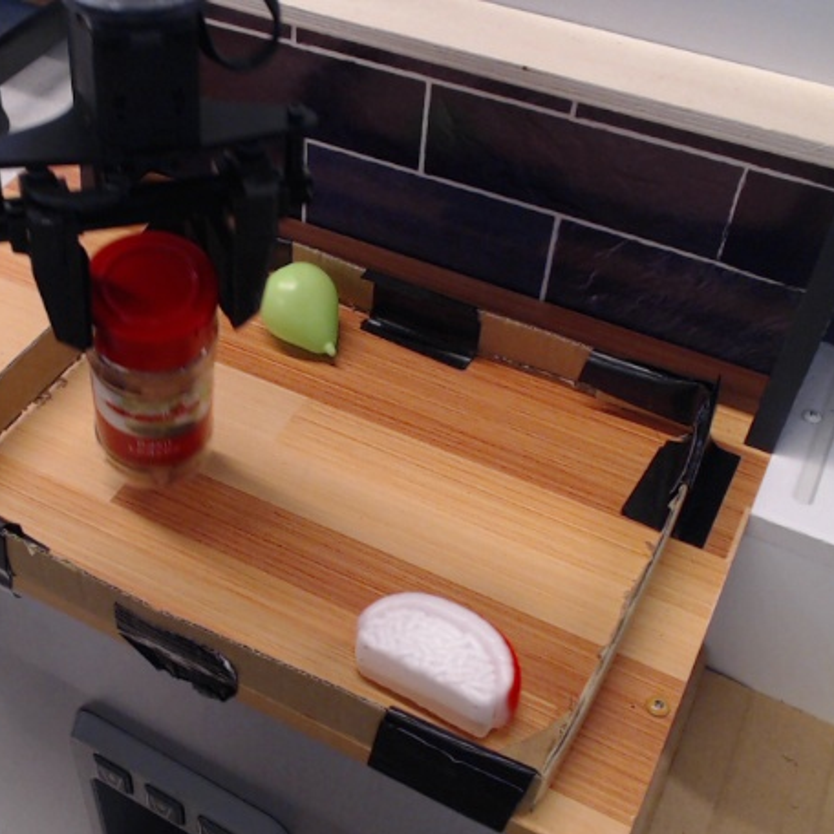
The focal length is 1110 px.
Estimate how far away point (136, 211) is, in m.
0.337
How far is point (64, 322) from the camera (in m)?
0.346
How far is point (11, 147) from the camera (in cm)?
32.0
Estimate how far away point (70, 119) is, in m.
0.333
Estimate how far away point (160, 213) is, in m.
0.340
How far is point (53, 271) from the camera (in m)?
0.332
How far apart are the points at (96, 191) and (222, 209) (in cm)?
3.9
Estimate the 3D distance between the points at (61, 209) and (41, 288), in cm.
2.4
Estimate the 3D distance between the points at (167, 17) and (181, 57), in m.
0.017
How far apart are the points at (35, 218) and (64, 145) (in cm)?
2.3
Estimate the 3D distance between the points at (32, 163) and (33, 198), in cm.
1.3
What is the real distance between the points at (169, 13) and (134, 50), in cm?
1.6
